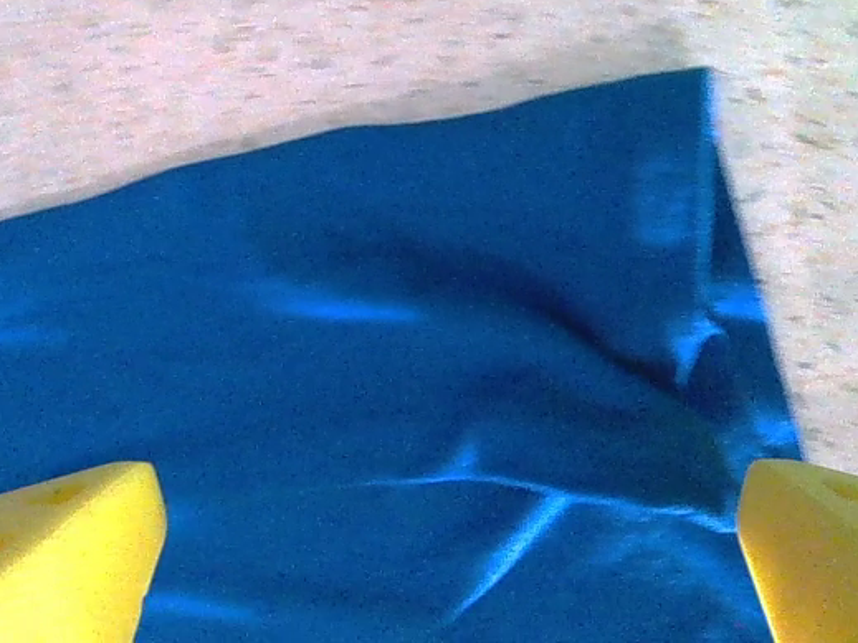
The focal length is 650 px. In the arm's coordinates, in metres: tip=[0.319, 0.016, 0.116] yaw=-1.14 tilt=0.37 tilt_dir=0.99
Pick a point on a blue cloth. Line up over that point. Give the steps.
Blue cloth: pixel (442, 374)
Going straight down, the gripper lands at: (513, 326)
Error right in the picture: about -0.021 m
Error up in the picture: about -0.016 m
Picture right, in the arm's axes = (cos(yaw), sin(yaw)) = (cos(-1.14), sin(-1.14)) = (0.418, -0.909)
Picture up, in the arm's axes = (-sin(yaw), cos(yaw)) = (0.909, 0.418)
Move = error right * picture right + error up * picture up = -0.021 * (0.418, -0.909) + (-0.016) * (0.909, 0.418) = (-0.023, 0.012) m
New position = tip + move = (0.319, 0.016) + (-0.023, 0.012) = (0.296, 0.028) m
Distance to move = sqrt((-0.023)^2 + 0.012^2) = 0.026 m
Lined up already (within 0.02 m)? 0.026 >= 0.02, so no
